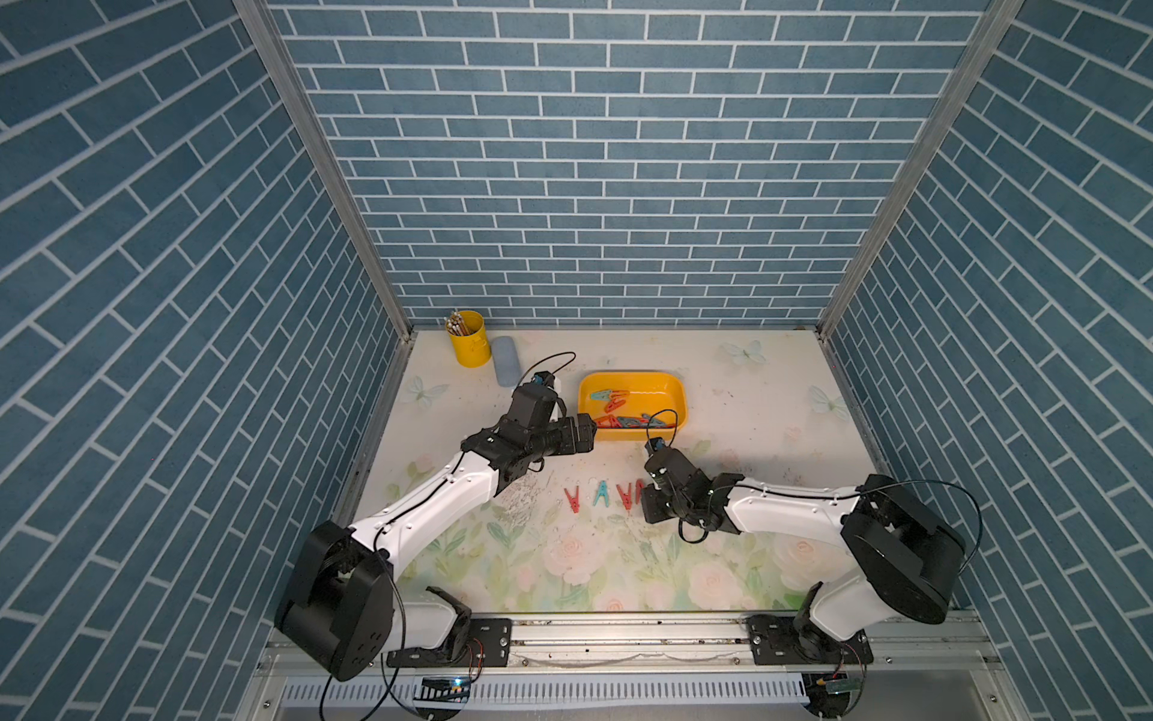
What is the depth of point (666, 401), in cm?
106.8
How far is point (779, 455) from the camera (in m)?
0.991
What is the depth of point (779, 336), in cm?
123.0
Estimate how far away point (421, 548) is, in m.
0.492
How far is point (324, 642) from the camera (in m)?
0.414
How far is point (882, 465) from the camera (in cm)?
103.3
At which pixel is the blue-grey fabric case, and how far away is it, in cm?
(507, 363), 112.5 cm
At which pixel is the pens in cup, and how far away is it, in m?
(454, 324), 1.000 m
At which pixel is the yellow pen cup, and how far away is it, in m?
(472, 349), 1.077 m
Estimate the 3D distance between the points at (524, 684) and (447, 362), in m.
0.741
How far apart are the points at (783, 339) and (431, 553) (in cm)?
101.6
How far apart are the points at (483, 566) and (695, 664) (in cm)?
41.0
